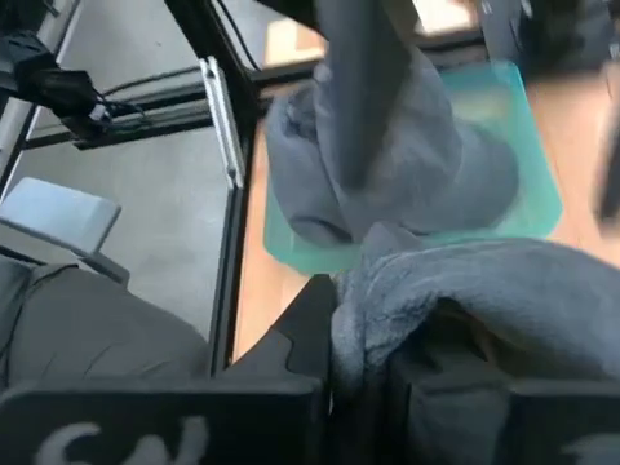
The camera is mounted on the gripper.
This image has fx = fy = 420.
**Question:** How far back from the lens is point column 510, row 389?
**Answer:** 3.9 centimeters

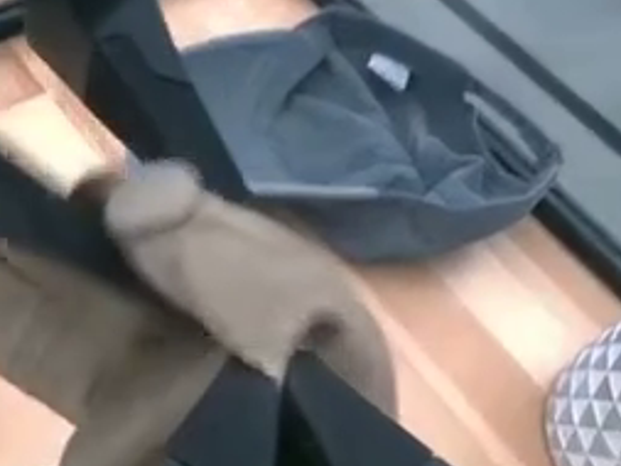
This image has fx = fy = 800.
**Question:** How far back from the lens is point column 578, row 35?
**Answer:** 233.4 centimeters

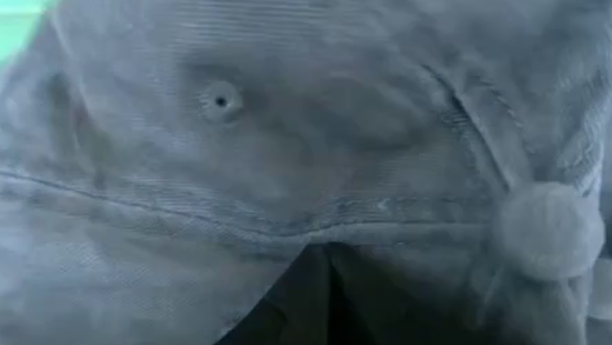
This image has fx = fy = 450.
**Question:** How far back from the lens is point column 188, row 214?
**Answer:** 11.1 centimeters

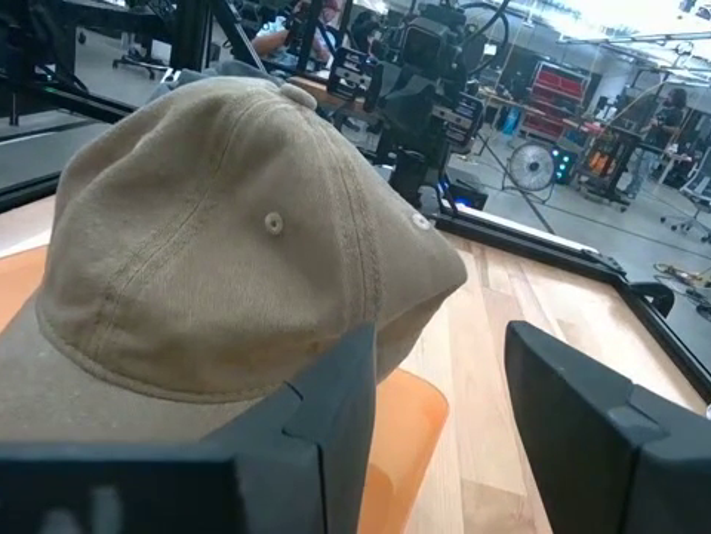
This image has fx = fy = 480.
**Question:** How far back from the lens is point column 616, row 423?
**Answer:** 6.1 centimeters

